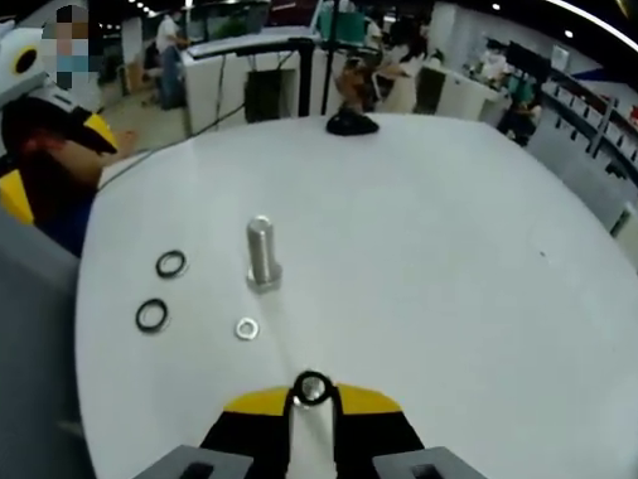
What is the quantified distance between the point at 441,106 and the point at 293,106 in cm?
171.6

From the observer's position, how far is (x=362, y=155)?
0.423 m

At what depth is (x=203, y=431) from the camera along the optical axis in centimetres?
13.6

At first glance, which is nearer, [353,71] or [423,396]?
[423,396]

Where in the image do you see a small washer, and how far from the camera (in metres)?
(312, 388), 0.120 metres

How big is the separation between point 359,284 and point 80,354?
274 millimetres

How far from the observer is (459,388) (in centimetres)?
17.3

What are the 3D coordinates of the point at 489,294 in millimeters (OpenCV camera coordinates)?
(188, 54, 246)

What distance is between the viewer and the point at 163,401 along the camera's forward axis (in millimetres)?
145

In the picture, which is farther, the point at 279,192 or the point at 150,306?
the point at 279,192

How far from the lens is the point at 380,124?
552 millimetres

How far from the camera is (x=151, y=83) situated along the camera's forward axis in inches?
133.42

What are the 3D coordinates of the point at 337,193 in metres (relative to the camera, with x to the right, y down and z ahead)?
(0.023, -0.059, 0.338)

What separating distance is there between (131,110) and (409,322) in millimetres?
4784

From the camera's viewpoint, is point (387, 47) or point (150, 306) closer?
point (150, 306)

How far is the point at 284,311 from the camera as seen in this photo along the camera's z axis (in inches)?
8.37

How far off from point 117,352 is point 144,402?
0.176 ft

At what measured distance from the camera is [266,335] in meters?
0.196
